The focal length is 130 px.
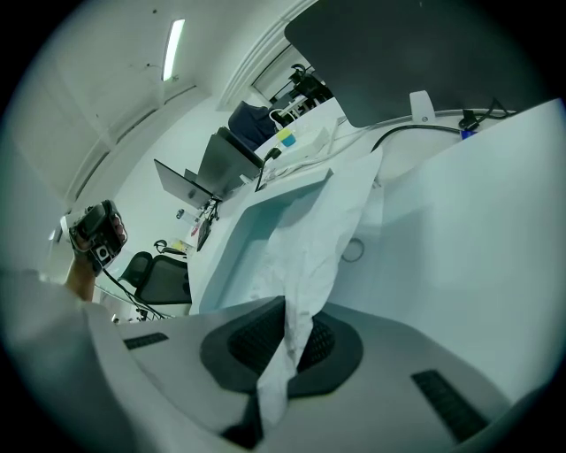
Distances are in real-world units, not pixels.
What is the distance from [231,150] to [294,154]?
28.7 centimetres

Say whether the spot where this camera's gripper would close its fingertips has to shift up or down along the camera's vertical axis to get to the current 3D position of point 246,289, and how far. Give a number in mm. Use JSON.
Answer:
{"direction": "down", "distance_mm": 61}

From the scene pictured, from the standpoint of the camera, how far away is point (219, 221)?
0.681 meters

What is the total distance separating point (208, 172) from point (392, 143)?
840mm

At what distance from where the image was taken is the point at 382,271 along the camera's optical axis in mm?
111

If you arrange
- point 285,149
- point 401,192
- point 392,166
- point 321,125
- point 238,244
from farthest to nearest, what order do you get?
1. point 321,125
2. point 285,149
3. point 238,244
4. point 392,166
5. point 401,192

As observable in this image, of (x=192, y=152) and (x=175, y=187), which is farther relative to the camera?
(x=192, y=152)

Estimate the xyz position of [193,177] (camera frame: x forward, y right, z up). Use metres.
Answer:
(1.236, -1.014, 0.564)

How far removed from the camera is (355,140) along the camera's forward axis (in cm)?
23.7

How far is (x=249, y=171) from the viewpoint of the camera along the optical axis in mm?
551

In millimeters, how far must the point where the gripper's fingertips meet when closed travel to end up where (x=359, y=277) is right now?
84

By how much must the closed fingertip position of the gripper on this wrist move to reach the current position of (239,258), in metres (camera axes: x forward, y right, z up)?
(0.186, -0.100, -0.015)

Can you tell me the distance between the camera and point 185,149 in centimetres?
229.9

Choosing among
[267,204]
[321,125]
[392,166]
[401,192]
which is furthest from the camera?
[321,125]

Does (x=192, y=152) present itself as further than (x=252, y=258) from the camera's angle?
Yes

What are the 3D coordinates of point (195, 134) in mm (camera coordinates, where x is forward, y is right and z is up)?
(2377, -2130, 2222)

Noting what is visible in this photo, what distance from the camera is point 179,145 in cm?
220.6

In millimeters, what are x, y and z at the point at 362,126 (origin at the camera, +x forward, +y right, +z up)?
(215, 158, 212)

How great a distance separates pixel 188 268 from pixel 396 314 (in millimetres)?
957

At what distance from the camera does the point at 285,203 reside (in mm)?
250

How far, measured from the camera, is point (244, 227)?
11.43 inches

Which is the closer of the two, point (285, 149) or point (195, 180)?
point (285, 149)

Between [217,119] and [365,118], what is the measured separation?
4.039 m

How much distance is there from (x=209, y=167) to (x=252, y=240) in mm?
597

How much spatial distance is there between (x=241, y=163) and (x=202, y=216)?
1.378 metres

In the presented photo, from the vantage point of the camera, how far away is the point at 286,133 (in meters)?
0.338

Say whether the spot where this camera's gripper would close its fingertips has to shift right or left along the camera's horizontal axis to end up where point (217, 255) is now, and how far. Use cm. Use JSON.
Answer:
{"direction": "left", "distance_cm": 13.7}
